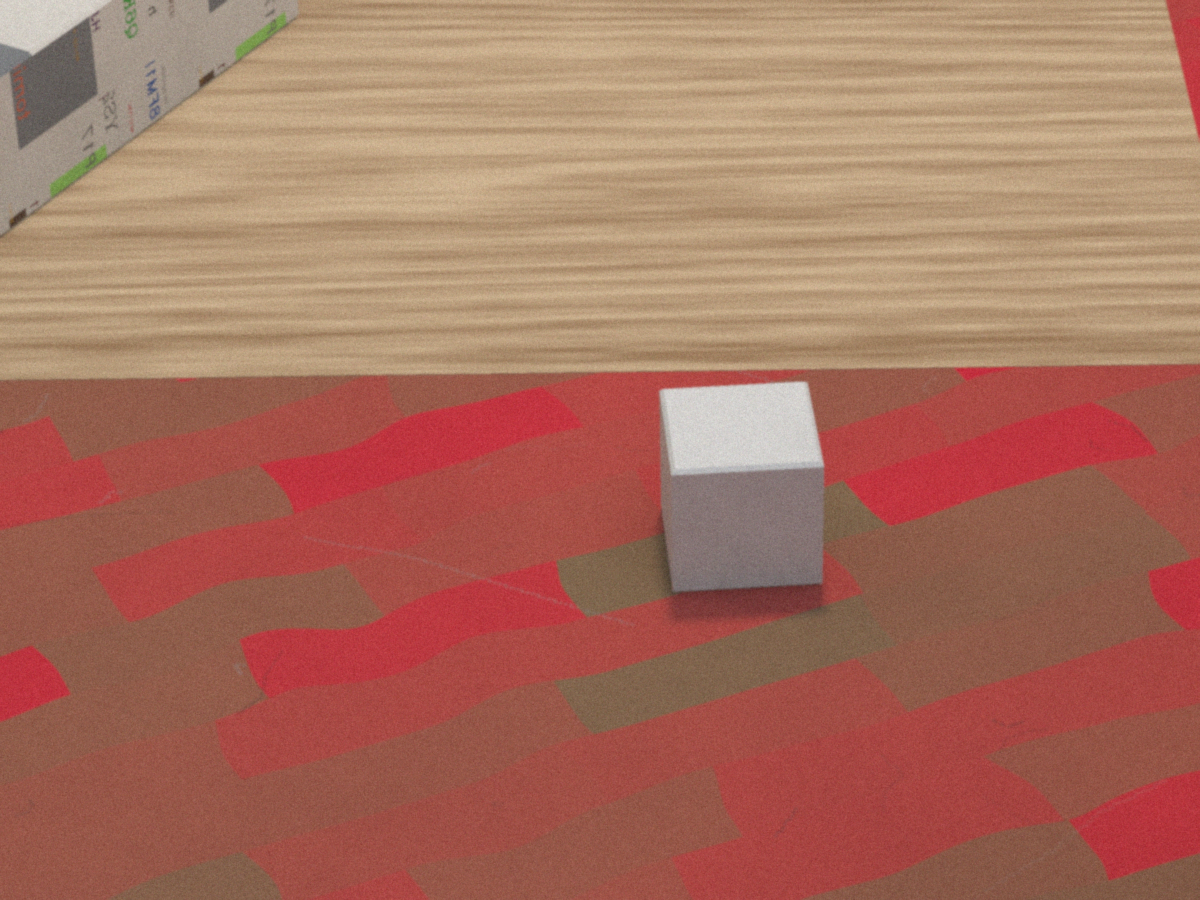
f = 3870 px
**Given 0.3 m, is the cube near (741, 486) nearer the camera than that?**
No.

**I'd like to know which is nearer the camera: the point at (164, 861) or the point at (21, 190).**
The point at (164, 861).

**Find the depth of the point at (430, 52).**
Around 0.899 m.

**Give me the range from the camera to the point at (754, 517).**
Around 0.715 m.

